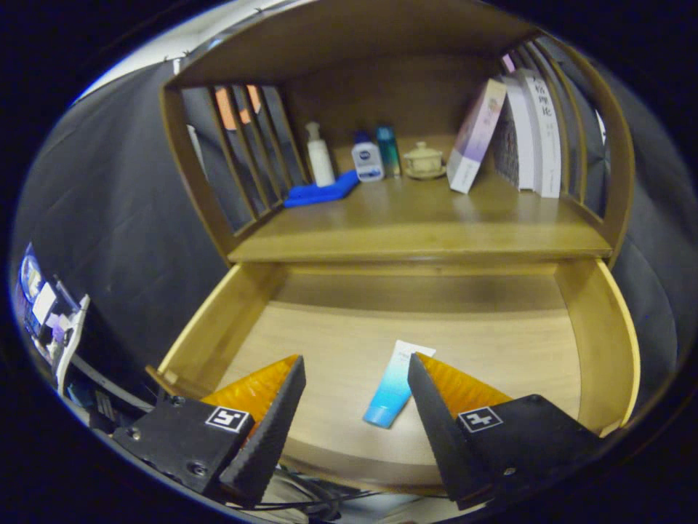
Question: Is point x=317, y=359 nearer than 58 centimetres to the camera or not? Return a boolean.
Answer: true

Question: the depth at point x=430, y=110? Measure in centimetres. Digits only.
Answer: 38.8

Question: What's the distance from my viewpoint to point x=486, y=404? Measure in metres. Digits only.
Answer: 0.071

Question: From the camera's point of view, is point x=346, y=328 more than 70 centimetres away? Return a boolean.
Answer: false

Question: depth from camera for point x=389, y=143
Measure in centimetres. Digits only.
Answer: 44.7

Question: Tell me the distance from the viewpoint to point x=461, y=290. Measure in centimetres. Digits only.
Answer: 32.8

